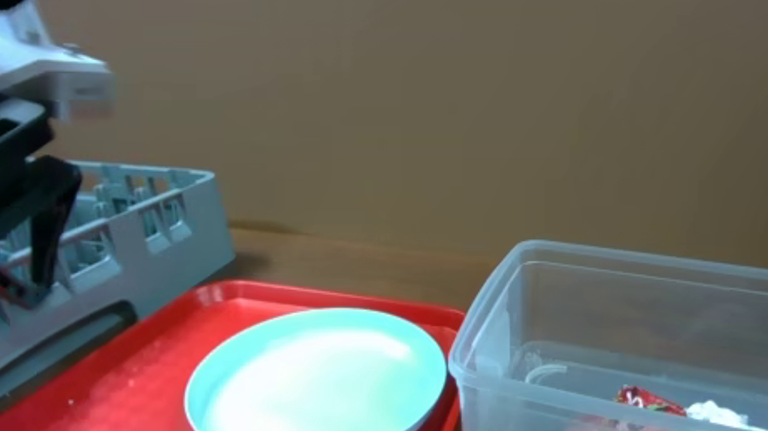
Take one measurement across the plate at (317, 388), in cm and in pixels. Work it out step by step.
True span ≈ 17.6 cm
Opposite edges: (187, 391), (440, 391)
Span in pixels = 440 − 187 = 253 px
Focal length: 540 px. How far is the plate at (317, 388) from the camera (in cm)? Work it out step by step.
Depth = focal length × true span / span in pixels = 540 × 17.6 / 253 = 37.6 cm
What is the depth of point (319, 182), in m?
0.67
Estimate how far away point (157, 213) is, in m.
0.51
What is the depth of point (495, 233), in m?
0.63
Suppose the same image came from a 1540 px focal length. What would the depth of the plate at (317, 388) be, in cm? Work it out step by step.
Depth = focal length × true span / span in pixels = 1540 × 17.6 / 253 = 107.1 cm
